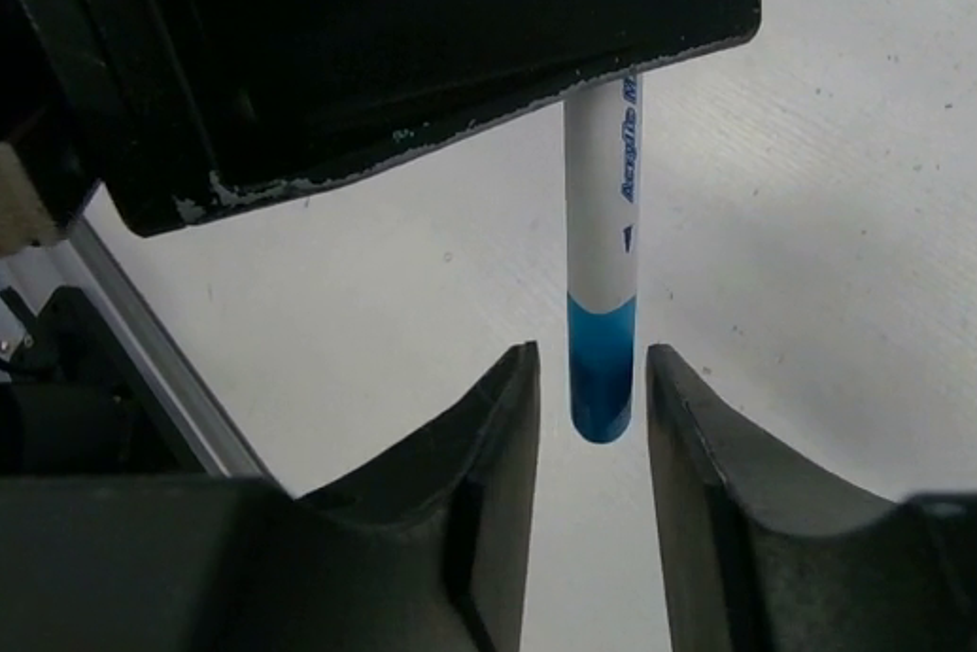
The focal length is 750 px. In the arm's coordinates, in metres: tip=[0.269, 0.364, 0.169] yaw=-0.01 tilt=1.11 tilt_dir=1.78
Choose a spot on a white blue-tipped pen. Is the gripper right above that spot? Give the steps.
White blue-tipped pen: pixel (605, 112)
Where the gripper would land: (590, 331)
Offset right in the image ≈ 0.019 m
Offset up in the image ≈ 0.030 m
Image right, in the arm's axes = (cos(yaw), sin(yaw)) = (cos(-0.01), sin(-0.01)) = (1.000, -0.010)
Image up, in the arm's axes = (-sin(yaw), cos(yaw)) = (0.010, 1.000)
Move = offset right × image right + offset up × image up = 0.019 × (1.000, -0.010) + 0.030 × (0.010, 1.000) = (0.019, 0.030) m
New position = tip + move = (0.269, 0.364) + (0.019, 0.030) = (0.288, 0.394) m
Distance to move = √(0.019² + 0.030²) = 0.036 m
Lined up (within 0.02 m)? 0.036 ≥ 0.02, so no
